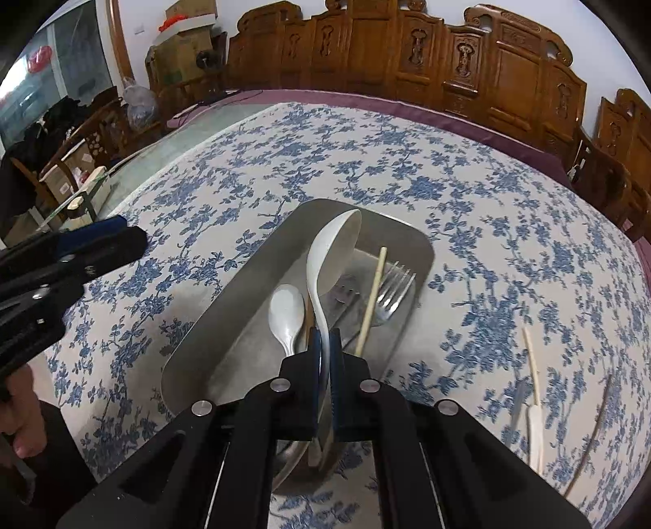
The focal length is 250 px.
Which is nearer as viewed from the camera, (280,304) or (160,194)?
(280,304)

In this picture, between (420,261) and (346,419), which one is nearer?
(346,419)

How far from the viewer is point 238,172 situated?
36.0 cm

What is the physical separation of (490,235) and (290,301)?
0.807 feet

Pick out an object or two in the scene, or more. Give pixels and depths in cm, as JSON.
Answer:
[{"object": "tray", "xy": [228, 301], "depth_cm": 17.5}, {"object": "white ladle", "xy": [332, 252], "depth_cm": 14.4}]

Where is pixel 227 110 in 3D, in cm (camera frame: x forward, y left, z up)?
(63.1, 30.8, 52.5)

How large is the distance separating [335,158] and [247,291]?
0.27 m

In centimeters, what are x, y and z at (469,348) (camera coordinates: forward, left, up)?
(18.1, -12.4, -6.3)

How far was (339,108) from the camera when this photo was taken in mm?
508

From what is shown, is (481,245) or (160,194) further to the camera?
(160,194)

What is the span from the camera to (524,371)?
0.524 feet

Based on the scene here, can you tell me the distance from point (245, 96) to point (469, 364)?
1616mm

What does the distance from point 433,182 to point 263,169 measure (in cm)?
25.3

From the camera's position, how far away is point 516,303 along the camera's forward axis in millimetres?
200

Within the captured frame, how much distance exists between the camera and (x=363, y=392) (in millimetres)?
77

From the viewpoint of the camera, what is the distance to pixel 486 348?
0.18 m

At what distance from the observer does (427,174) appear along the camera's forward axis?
33.2 centimetres

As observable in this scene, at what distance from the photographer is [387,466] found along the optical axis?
4.6 centimetres
